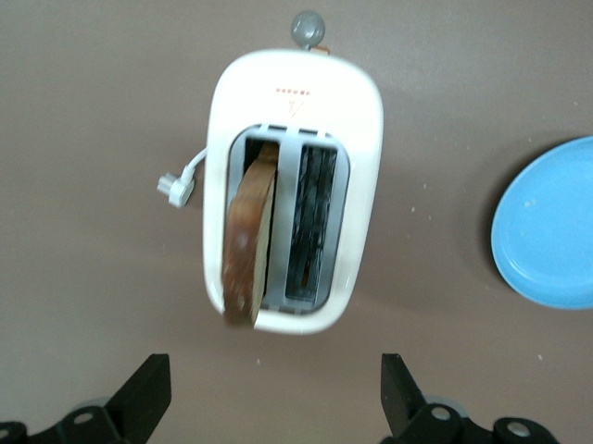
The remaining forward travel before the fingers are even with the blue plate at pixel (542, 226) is 24.6 centimetres.
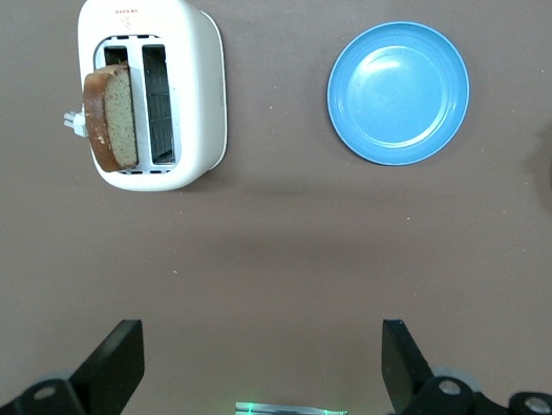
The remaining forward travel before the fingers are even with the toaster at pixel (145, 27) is 27.7 centimetres.
